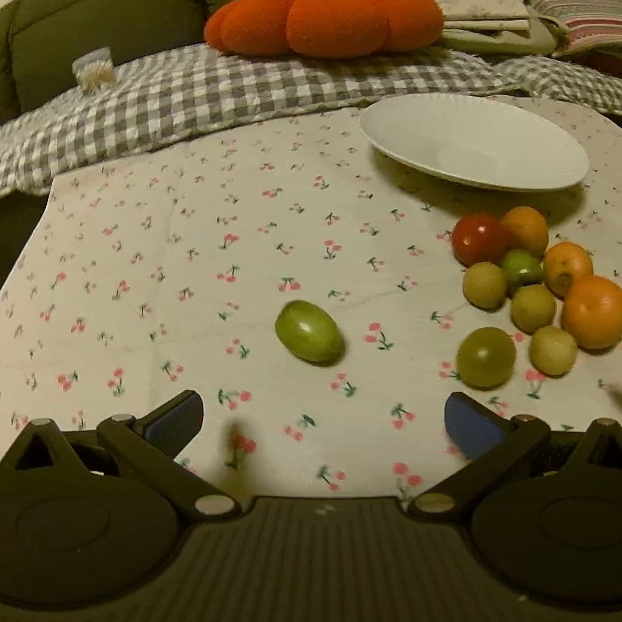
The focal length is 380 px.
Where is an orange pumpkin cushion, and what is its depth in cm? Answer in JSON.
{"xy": [329, 16], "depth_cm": 35.0}
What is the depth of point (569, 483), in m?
0.057
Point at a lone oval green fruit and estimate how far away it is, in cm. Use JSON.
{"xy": [310, 331], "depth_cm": 18.1}
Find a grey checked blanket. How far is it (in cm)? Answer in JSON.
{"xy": [208, 94], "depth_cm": 38.6}
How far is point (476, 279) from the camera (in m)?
0.196
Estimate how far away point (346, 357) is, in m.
0.192
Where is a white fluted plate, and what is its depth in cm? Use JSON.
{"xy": [474, 139], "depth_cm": 33.5}
